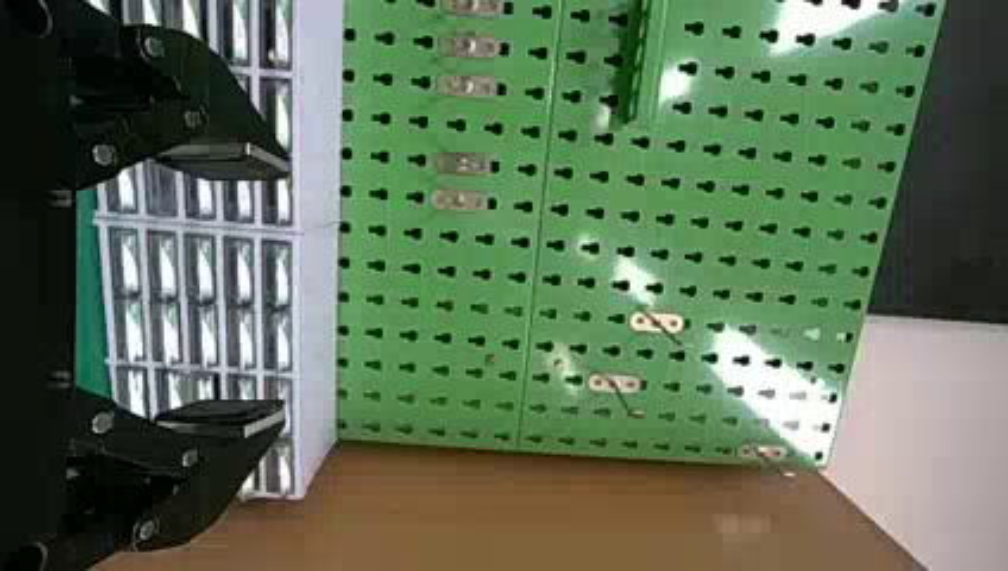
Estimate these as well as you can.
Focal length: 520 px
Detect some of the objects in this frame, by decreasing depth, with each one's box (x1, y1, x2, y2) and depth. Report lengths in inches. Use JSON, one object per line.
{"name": "metal pegboard hook", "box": [739, 445, 796, 481], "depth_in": 35.0}
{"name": "green pegboard", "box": [340, 0, 944, 466], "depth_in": 31.2}
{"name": "green metal bracket", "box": [628, 0, 668, 128], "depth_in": 27.6}

